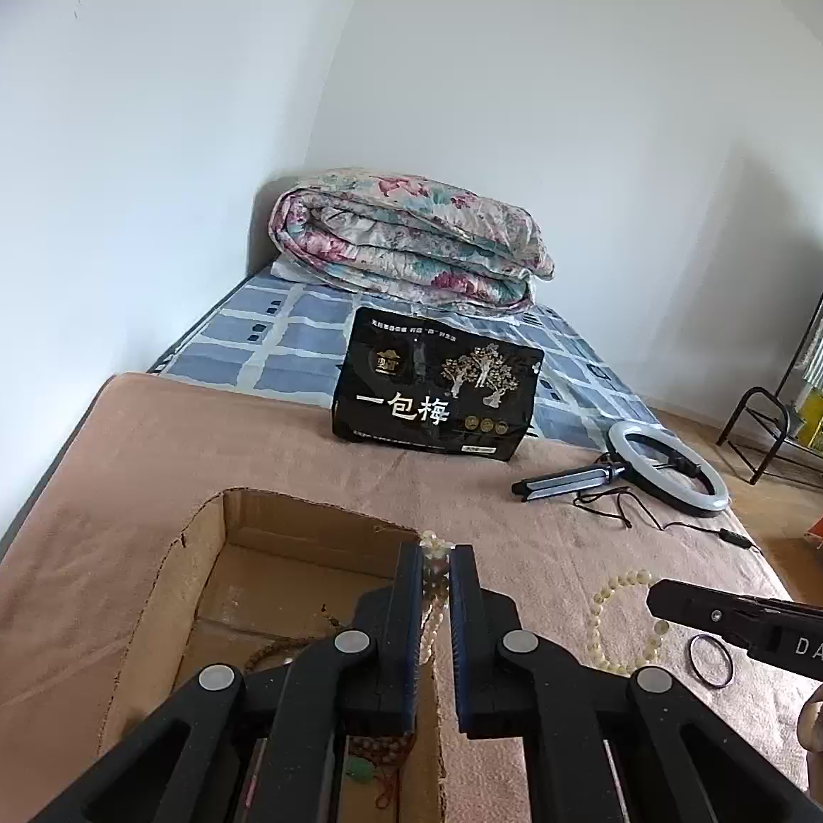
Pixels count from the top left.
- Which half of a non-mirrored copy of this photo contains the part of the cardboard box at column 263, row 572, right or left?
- Left
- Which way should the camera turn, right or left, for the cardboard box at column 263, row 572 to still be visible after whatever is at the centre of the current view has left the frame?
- Left
